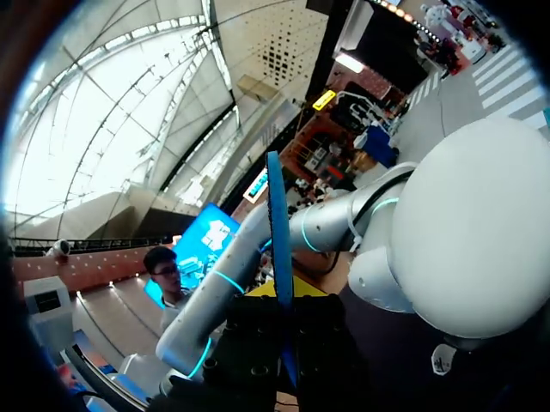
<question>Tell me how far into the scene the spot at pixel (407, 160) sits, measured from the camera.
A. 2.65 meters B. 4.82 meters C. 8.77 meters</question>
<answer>A.</answer>
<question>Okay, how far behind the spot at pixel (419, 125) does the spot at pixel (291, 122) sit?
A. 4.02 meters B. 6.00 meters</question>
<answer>A.</answer>
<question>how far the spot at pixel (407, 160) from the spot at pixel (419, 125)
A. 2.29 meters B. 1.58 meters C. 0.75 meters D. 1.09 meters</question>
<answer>D.</answer>
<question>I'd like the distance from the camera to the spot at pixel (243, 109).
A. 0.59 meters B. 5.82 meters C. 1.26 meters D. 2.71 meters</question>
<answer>B.</answer>
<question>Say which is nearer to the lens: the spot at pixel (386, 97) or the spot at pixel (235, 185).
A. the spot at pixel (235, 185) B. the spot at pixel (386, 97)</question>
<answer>B.</answer>
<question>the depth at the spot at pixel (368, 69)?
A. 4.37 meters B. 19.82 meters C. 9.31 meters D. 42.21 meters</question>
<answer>A.</answer>
